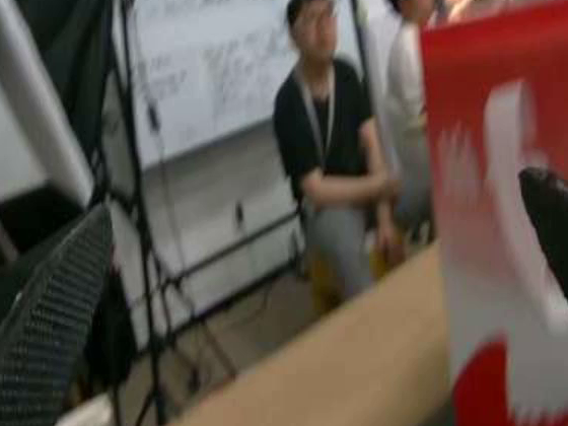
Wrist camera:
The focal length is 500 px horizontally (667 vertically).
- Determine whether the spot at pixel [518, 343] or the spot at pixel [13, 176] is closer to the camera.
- That would be the spot at pixel [518, 343].
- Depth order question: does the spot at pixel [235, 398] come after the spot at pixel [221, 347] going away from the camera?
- No
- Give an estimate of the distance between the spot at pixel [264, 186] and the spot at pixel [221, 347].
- That's roughly 77 cm.
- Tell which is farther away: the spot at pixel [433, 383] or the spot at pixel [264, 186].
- Looks like the spot at pixel [264, 186].
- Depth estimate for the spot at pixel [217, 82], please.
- Its depth is about 251 cm.
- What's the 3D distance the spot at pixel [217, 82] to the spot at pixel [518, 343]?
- They're about 227 cm apart.
